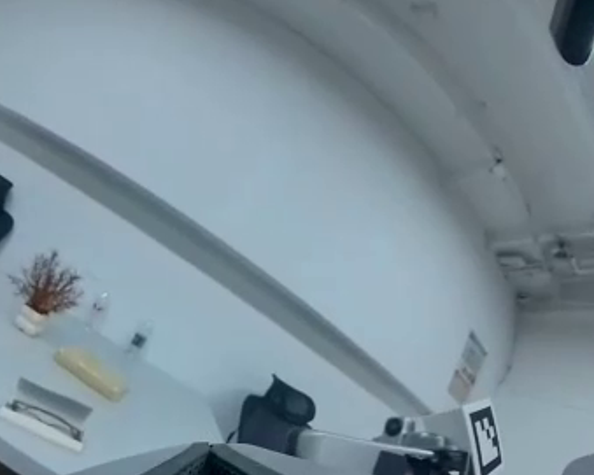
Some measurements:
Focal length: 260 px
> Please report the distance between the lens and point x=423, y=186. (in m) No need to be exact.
2.05 m
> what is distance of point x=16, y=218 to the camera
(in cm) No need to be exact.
90 cm
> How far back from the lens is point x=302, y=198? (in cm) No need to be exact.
151 cm
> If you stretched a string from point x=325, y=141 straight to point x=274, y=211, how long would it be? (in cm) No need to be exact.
59 cm
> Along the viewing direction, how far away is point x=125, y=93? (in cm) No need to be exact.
120 cm
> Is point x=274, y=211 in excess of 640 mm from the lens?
yes
